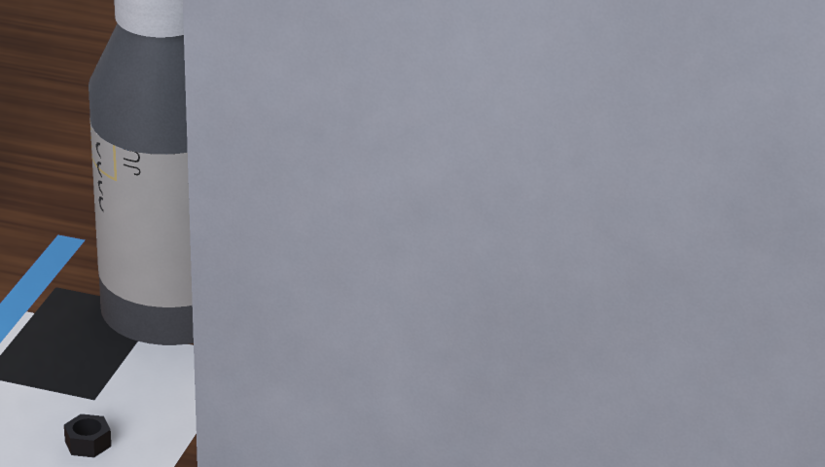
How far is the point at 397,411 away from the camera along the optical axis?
656mm

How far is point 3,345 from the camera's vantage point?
31.84 inches

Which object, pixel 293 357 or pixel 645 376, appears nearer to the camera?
pixel 645 376

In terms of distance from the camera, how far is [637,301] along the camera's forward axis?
23.99 inches

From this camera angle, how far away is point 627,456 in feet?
2.081

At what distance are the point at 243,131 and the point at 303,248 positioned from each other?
0.035 metres

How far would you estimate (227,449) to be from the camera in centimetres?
68.5

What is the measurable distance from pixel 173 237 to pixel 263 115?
0.172m

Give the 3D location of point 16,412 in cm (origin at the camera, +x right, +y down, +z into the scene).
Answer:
(-12.5, 5.6, 77.8)

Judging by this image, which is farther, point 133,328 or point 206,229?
point 133,328

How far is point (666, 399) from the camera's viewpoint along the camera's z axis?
62.1 cm

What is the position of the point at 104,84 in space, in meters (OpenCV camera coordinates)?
(-0.096, -0.047, 0.774)

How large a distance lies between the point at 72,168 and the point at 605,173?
0.356 m

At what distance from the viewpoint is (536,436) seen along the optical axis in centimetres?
64.2

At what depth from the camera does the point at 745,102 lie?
571mm

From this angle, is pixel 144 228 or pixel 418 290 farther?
pixel 144 228

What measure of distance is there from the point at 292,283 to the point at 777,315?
130mm
